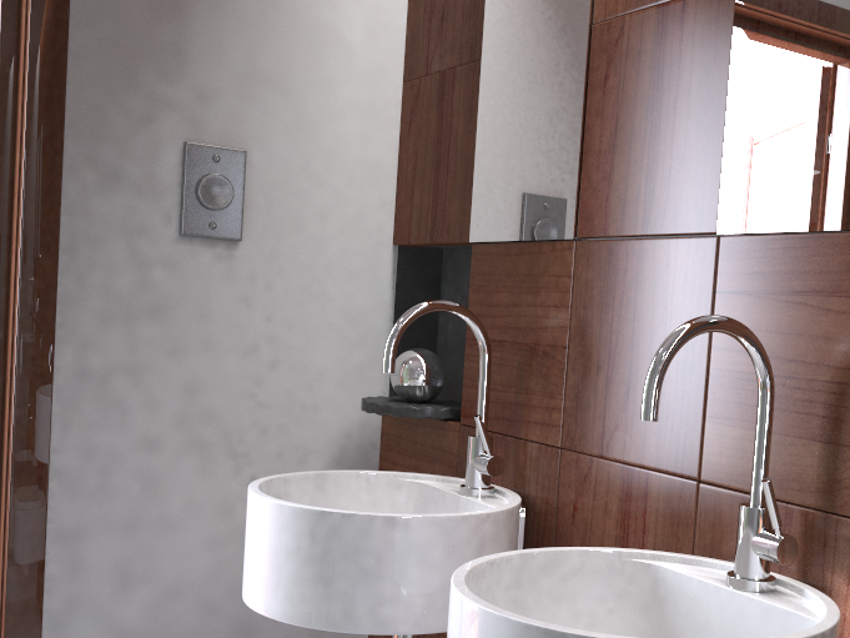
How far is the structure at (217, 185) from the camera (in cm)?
196.8
